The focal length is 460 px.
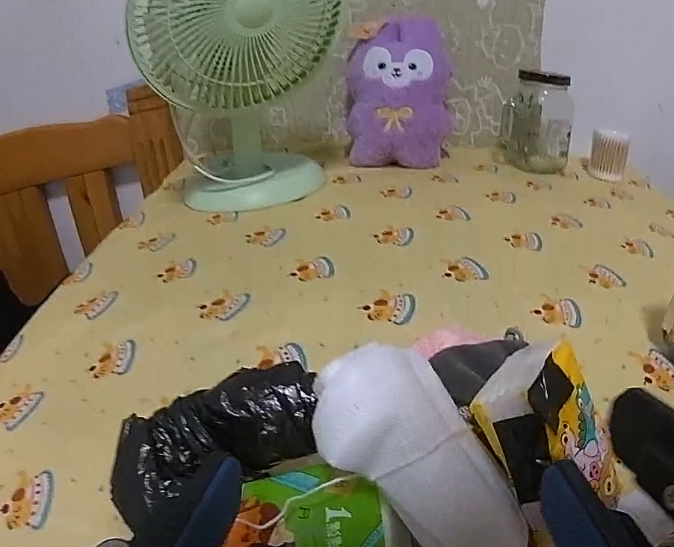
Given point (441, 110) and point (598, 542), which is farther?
point (441, 110)

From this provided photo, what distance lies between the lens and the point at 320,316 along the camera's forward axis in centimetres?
30.5

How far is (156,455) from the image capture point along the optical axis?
16.7 centimetres

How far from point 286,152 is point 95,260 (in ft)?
1.12

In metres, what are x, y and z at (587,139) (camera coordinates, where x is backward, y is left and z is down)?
(-0.650, -0.397, -0.232)

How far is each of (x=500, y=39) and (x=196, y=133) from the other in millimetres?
487

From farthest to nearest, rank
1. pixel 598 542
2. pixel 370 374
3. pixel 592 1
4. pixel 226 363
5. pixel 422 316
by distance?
pixel 592 1 > pixel 422 316 > pixel 226 363 > pixel 370 374 > pixel 598 542

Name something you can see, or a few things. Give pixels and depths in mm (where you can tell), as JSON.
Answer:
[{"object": "white cloth pouch", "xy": [421, 456], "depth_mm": 118}, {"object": "wooden headboard", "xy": [3, 187]}, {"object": "yellow cartoon-printed pack", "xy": [563, 412], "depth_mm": 139}, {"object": "crumpled black plastic bag", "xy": [219, 420], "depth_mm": 170}, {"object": "green-labelled paper roll", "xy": [324, 539], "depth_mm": 126}]

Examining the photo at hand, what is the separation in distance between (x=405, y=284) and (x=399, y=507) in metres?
0.23

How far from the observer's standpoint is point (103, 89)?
0.65 meters

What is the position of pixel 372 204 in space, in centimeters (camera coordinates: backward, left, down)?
(-48.0, -3.6, -7.2)

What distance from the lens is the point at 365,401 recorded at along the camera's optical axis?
0.405 feet

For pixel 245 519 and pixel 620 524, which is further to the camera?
pixel 245 519

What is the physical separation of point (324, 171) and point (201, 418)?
445mm

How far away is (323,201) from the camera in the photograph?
49.7 centimetres

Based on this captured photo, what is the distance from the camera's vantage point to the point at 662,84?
58.2 cm

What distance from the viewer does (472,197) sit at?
19.34 inches

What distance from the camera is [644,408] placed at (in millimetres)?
85
